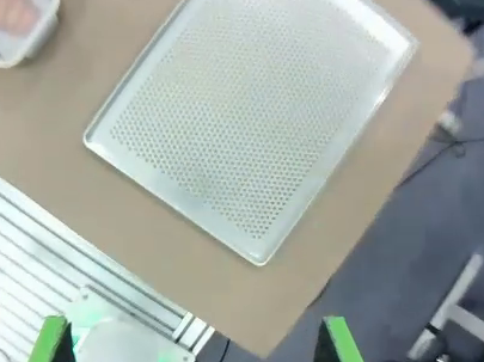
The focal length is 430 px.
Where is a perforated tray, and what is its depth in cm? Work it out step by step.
Position in the image: (236, 114)
Opposite edges: (164, 25), (342, 156)
Size in the image = √((342 − 164)² + (156 − 25)²) = 221 px
True size ≈ 30.8 cm
Distance from the camera = focal length × true size ÷ size in the image = 430 × 30.8 ÷ 221 = 59.9 cm
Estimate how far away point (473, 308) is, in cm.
153.7
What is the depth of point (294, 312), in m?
0.611
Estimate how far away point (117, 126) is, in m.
0.578
